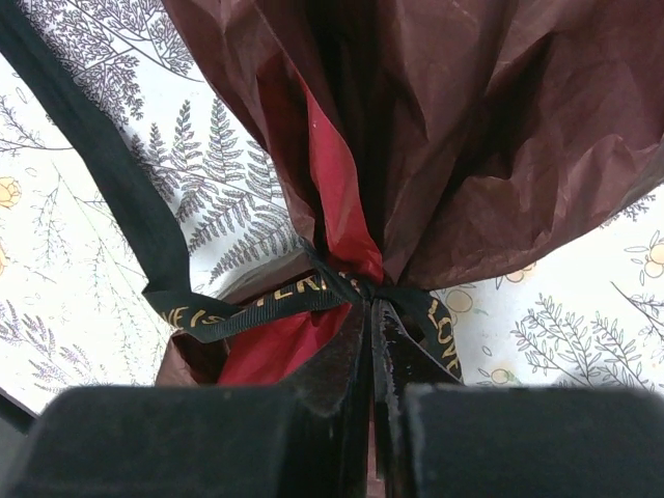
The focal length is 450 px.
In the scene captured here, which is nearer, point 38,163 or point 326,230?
point 326,230

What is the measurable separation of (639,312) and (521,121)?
125mm

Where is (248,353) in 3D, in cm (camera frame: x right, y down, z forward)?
(-3.2, 4.0, 17.5)

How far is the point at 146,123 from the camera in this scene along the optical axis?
0.235m

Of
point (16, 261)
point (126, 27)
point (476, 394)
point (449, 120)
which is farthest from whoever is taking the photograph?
point (16, 261)

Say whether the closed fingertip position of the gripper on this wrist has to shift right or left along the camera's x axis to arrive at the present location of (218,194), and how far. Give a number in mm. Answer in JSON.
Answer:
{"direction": "left", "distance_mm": 70}

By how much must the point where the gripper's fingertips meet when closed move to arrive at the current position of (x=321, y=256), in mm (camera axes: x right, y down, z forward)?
(-17, -17, 7)

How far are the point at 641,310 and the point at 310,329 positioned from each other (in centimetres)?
15.6

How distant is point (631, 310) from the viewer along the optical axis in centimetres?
19.7

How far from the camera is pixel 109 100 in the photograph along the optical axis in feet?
0.778

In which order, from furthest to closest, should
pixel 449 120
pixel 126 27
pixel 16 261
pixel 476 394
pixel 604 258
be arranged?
pixel 16 261 → pixel 126 27 → pixel 604 258 → pixel 449 120 → pixel 476 394

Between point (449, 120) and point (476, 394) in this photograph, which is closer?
point (476, 394)

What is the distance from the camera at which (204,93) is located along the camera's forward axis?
22.6 centimetres

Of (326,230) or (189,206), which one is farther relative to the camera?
(189,206)

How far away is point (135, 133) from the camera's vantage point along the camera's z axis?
0.236 m

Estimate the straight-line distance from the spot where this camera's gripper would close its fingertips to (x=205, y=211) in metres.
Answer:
0.121

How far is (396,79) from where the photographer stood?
0.433ft

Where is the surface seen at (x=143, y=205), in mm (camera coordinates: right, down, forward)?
(-94, -22, 236)

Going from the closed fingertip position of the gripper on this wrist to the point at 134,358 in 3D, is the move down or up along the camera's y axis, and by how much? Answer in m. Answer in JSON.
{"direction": "down", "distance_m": 0.040}

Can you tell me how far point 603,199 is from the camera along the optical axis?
13.0cm

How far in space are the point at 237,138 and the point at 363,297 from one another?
0.122m

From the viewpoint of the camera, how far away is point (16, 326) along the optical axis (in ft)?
0.872

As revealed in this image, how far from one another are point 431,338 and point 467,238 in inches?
1.37

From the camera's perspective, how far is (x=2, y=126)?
0.251m

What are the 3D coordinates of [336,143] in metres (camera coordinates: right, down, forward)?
(0.002, -0.031, 0.134)

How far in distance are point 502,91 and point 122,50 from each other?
189 millimetres

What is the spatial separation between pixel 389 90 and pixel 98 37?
0.176m
